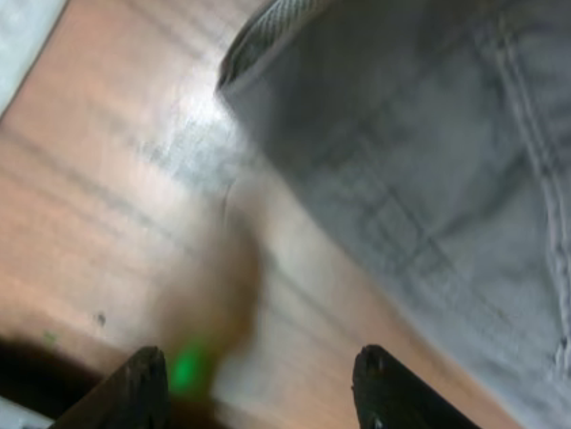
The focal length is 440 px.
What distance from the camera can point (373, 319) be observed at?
20.2cm

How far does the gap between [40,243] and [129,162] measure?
0.227 ft

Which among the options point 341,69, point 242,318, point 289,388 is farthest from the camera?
point 289,388

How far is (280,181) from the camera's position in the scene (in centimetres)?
17.1

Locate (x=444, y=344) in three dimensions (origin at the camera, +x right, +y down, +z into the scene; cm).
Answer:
(6.7, 5.5, 19.2)

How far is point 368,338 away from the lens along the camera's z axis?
20.9cm

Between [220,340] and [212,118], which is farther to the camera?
[220,340]

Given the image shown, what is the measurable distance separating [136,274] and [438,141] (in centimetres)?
14.3

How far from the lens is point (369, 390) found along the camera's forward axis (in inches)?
3.36

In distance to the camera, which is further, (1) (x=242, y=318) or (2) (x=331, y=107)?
(1) (x=242, y=318)

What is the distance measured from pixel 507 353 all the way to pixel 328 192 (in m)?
0.110

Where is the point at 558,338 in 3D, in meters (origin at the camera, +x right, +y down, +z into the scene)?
(0.113, 0.052, 0.188)

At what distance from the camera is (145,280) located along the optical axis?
205 millimetres

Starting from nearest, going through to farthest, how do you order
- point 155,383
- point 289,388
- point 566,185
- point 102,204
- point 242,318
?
point 155,383 < point 566,185 < point 102,204 < point 242,318 < point 289,388

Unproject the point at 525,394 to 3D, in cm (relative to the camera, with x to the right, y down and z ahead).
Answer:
(11.0, 8.2, 20.7)

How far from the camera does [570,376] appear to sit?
7.85 inches

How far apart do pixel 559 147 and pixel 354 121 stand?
0.069 metres

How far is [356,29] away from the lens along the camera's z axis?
0.131 m

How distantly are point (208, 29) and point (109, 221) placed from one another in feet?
0.311

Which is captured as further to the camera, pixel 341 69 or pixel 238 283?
pixel 238 283

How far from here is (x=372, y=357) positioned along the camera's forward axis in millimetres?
85

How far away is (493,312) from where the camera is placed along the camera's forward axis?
0.595 ft

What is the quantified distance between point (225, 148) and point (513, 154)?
100 millimetres
